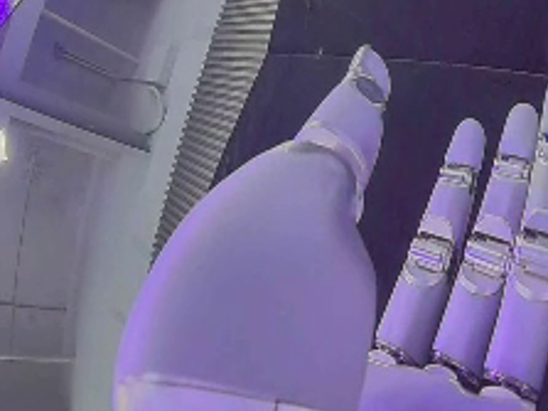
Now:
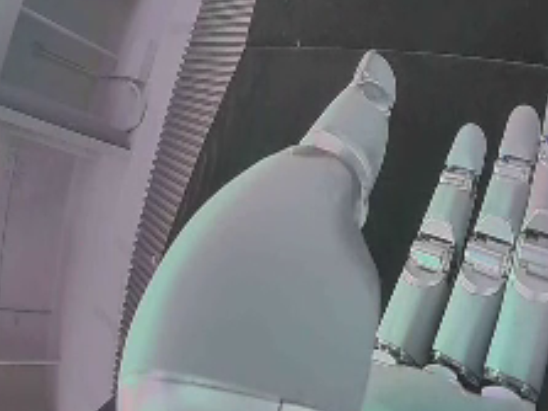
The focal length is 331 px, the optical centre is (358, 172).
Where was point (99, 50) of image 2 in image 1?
[119, 53]
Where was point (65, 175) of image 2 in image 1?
[84, 176]
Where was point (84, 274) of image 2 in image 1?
[102, 273]
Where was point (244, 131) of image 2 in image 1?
[266, 138]
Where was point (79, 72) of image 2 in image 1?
[99, 74]
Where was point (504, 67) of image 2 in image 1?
[527, 80]
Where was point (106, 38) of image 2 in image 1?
[127, 41]
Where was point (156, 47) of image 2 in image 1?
[176, 52]
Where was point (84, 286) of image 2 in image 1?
[102, 286]
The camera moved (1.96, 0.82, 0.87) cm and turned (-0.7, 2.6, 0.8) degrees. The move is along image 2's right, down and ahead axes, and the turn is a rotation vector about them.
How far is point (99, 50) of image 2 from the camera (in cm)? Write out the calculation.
Match in image 1: (119, 53)
Lens distortion: too large to triangulate
Depth: about 175.2 cm
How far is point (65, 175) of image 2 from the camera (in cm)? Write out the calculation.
Match in image 1: (84, 176)
Lens distortion: too large to triangulate
Depth: about 163.4 cm
